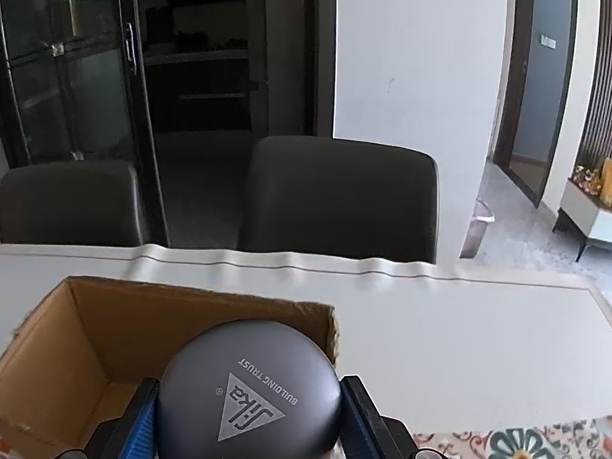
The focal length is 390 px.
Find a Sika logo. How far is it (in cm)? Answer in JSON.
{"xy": [245, 410], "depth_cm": 9.8}
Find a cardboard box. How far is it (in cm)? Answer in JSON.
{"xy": [72, 368], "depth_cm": 33.4}
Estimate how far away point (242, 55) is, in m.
2.731
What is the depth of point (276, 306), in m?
0.281
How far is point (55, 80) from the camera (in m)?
1.325
